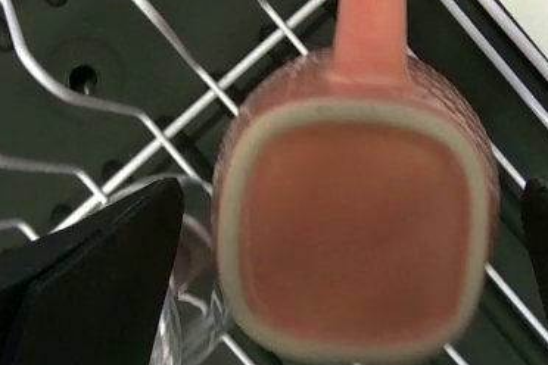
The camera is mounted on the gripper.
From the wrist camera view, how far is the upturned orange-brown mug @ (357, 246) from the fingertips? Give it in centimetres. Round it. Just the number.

4

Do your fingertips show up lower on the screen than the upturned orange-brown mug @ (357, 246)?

no

